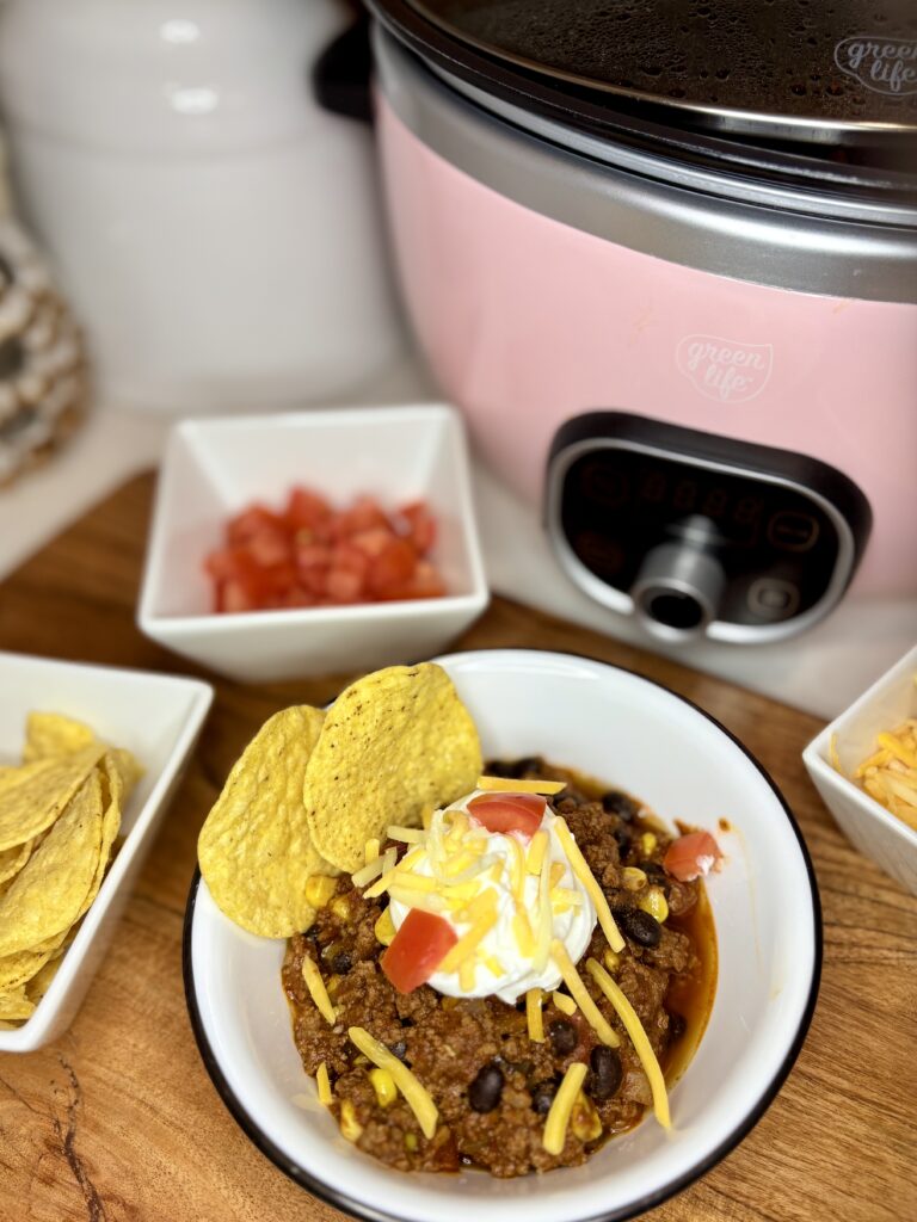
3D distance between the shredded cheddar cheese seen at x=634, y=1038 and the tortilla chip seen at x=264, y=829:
10.4 centimeters
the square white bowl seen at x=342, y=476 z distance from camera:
58.4 centimeters
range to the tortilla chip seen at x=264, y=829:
43.3 centimeters
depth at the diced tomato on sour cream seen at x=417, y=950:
41.6 centimeters
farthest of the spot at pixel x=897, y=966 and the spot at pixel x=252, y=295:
the spot at pixel x=252, y=295
